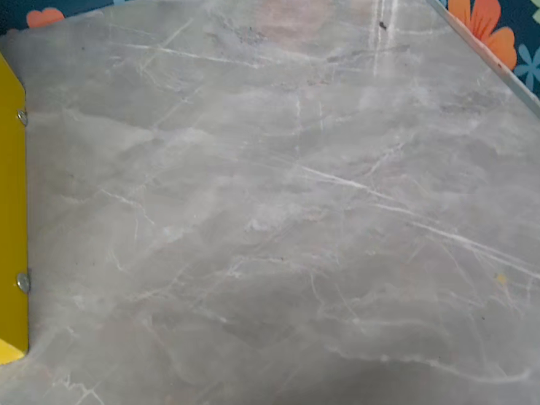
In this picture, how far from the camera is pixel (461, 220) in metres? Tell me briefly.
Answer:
Pixel (461, 220) has a depth from the camera of 0.217 m.
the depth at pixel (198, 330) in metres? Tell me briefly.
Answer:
In camera coordinates, pixel (198, 330) has a depth of 0.194 m.
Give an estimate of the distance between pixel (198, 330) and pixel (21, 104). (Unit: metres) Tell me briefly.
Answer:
Straight-line distance, pixel (198, 330) to pixel (21, 104): 0.210 m.
